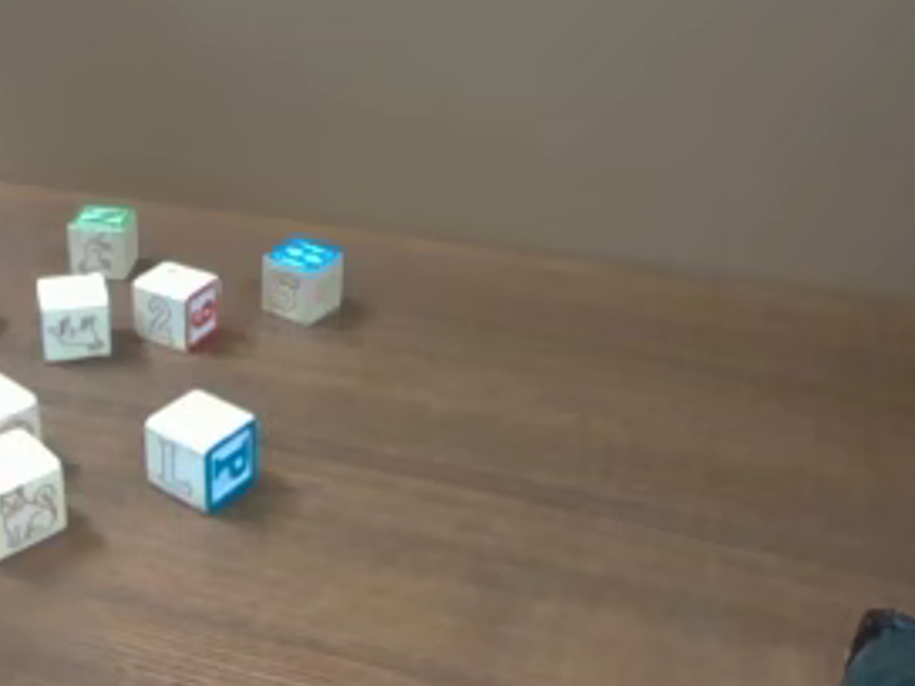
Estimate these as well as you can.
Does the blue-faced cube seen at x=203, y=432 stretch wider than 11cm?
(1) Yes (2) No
(2)
